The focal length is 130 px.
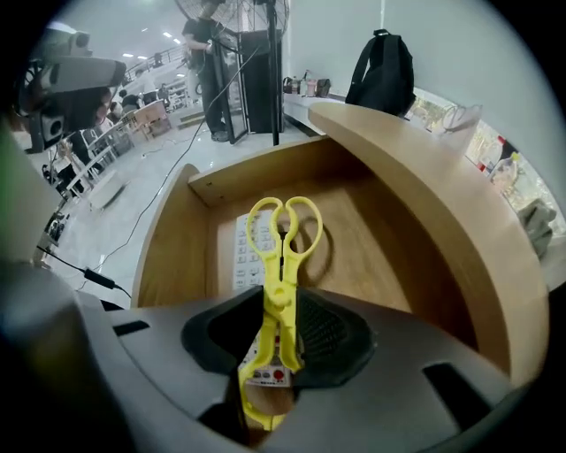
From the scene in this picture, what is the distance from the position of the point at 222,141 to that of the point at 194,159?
0.385 metres

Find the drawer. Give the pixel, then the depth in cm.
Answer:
(169, 252), 11.3 cm

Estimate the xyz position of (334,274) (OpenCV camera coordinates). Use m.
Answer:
(0.059, 0.058, 0.134)

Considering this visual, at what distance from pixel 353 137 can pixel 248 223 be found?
0.437 ft

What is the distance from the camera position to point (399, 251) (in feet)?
0.427

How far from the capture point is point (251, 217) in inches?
6.24

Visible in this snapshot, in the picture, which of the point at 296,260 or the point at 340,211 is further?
the point at 340,211

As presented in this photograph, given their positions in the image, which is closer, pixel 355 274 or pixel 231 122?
pixel 355 274

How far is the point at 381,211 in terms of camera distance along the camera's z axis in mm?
164

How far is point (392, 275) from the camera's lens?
0.119 m

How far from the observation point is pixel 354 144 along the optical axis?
8.3cm

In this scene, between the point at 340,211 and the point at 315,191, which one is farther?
the point at 315,191

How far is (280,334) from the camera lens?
94 mm

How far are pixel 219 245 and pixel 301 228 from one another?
116mm

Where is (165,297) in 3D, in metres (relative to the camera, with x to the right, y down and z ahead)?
(-0.105, 0.069, 0.090)

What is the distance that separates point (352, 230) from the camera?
0.518ft

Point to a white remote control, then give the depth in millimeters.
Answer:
(246, 257), 141 millimeters

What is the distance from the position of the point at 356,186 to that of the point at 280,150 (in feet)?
0.433

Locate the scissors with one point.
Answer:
[283,238]

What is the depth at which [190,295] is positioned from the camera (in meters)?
0.121
